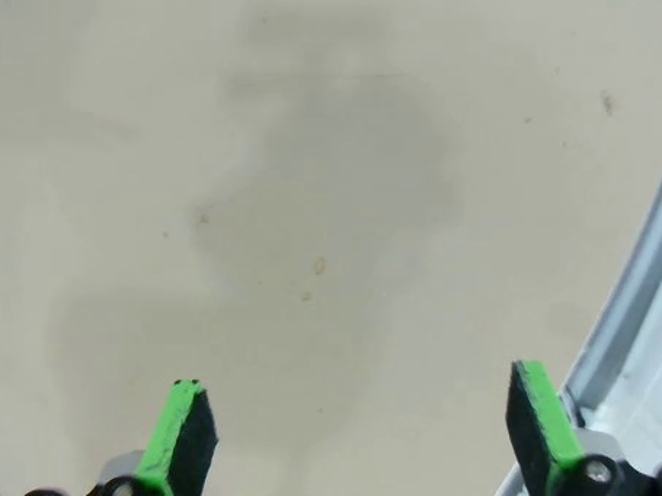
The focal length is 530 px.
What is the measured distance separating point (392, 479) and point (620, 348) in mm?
1262

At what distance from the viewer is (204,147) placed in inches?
11.74

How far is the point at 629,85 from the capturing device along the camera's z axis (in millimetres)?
319

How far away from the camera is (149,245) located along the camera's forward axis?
31.1 centimetres

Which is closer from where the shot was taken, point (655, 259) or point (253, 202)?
point (253, 202)

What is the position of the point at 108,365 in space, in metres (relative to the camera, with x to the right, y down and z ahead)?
(-0.152, 0.079, 0.331)

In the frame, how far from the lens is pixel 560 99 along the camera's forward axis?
31.6cm

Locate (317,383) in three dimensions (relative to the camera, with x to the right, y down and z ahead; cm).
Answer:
(-0.9, 9.3, 35.6)

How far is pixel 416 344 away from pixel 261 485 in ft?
0.542

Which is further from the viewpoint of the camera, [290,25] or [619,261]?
[619,261]

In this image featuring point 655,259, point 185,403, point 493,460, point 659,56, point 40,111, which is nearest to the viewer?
point 185,403

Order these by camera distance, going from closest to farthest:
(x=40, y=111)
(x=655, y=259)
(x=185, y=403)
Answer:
(x=185, y=403), (x=40, y=111), (x=655, y=259)

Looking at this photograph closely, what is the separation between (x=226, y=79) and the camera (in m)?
0.288

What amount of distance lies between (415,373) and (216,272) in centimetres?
15.6

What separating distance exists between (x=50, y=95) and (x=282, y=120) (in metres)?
0.143

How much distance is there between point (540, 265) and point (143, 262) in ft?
0.874

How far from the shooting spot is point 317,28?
286 mm

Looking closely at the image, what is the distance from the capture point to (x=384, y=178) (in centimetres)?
31.8

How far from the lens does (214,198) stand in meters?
0.308

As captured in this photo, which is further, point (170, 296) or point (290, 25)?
point (170, 296)

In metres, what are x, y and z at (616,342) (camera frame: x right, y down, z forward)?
(0.819, 0.269, 1.348)

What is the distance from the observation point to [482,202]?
13.06 inches

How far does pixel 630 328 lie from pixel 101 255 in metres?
1.473
